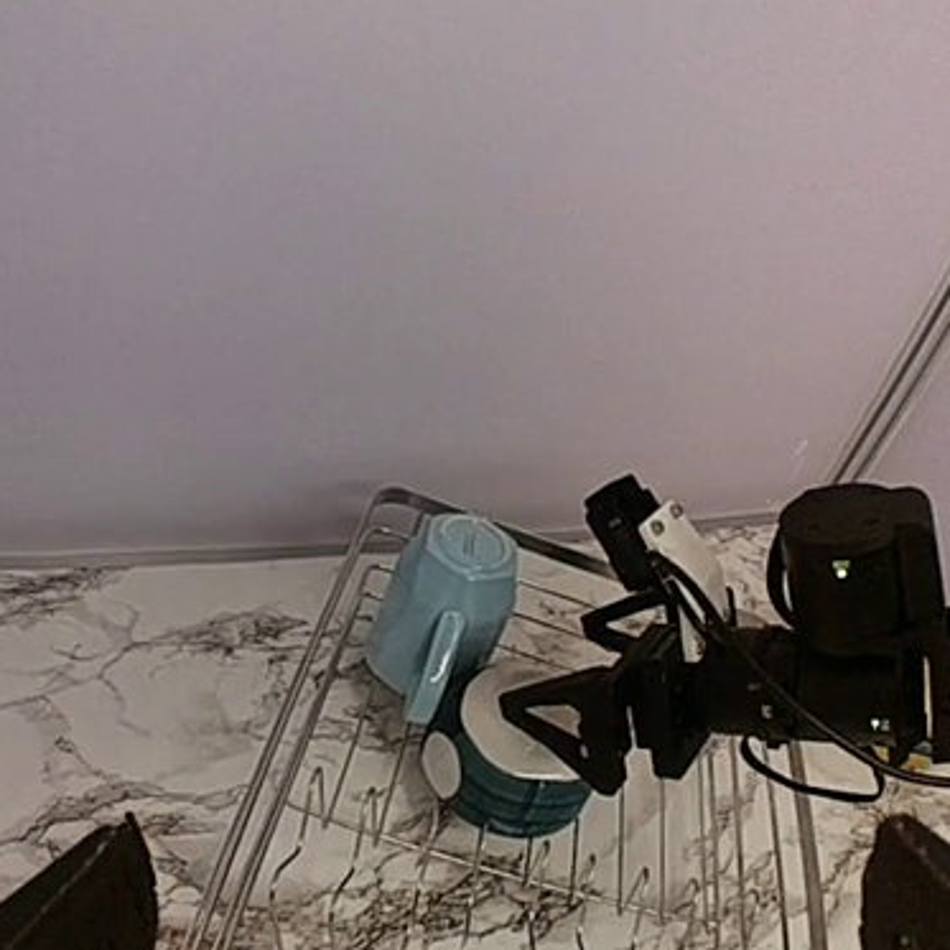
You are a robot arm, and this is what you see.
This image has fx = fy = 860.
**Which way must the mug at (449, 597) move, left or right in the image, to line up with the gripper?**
Right.

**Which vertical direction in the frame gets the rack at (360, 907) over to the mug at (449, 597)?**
Up.

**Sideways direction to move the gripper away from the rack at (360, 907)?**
Right.

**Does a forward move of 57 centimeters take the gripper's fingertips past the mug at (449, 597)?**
Yes.

